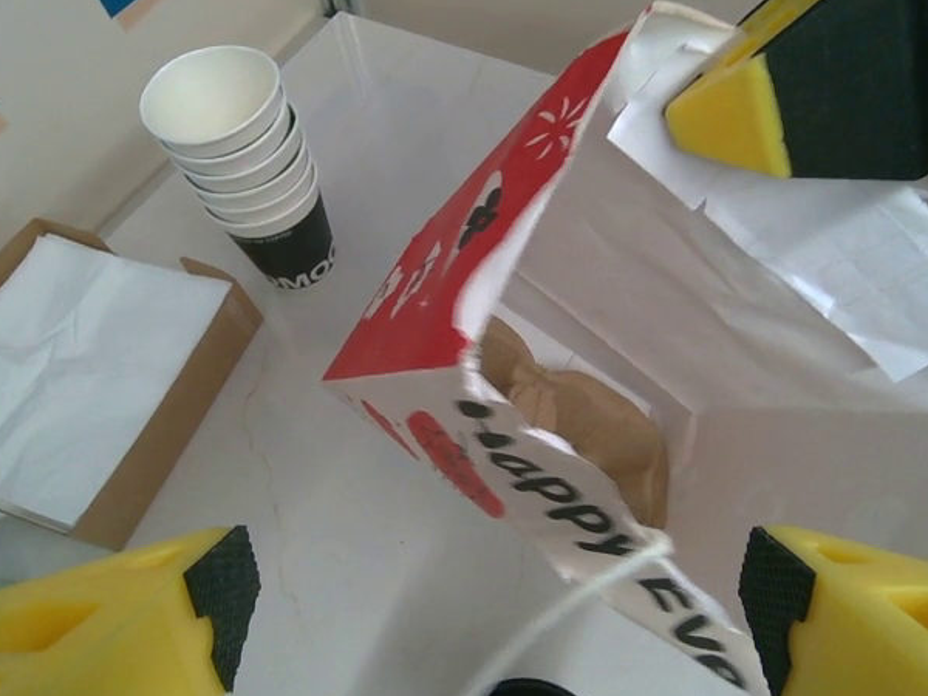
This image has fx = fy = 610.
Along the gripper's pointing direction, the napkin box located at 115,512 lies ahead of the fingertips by 0.246m.
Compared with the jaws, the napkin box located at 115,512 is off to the left.
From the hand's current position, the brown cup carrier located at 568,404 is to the right.
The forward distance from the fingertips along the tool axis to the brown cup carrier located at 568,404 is 0.297m.
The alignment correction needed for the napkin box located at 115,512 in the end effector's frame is 0.256m left and 0.219m down.
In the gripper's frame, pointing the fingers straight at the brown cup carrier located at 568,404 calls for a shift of 0.055m right and 0.162m down.
